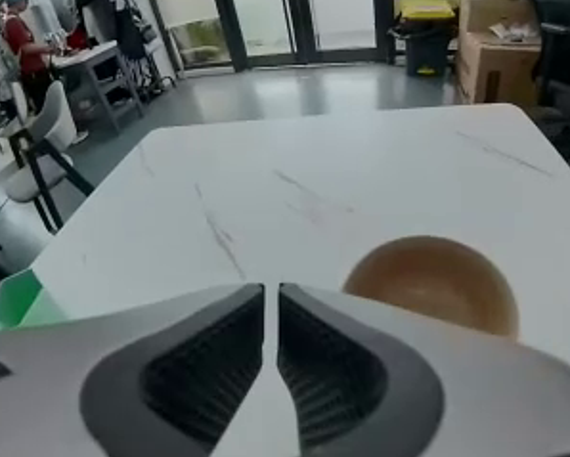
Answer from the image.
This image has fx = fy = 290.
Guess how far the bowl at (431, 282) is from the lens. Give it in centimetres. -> ~22.4 cm
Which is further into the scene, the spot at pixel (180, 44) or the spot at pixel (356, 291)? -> the spot at pixel (180, 44)
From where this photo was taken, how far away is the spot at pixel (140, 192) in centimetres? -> ~42.0 cm
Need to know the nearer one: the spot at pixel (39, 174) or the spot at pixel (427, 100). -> the spot at pixel (39, 174)
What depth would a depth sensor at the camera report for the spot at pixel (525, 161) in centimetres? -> ~30.6 cm
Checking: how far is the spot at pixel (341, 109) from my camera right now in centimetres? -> ~193.5 cm
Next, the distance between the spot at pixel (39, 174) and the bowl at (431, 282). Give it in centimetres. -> ~149.8 cm
